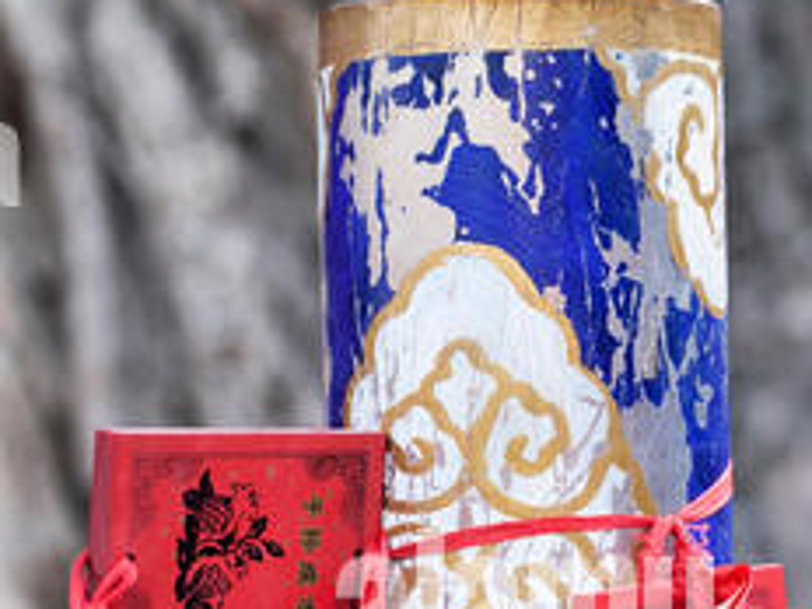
**Question:** Please compute the straight-line distance between the wooden post at pixel (x=519, y=421) and the gold band on pillar top at pixel (x=519, y=22). Report lengths in m.
**Answer:** 0.126 meters

